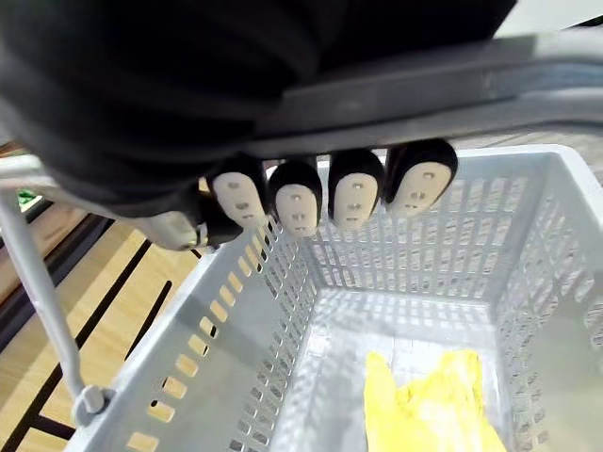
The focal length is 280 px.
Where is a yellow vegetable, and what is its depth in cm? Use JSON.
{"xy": [453, 416], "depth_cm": 23.3}
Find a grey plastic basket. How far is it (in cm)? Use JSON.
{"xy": [250, 366], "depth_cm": 25.6}
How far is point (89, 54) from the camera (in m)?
0.04
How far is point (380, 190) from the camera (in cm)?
8.0
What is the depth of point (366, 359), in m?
0.33
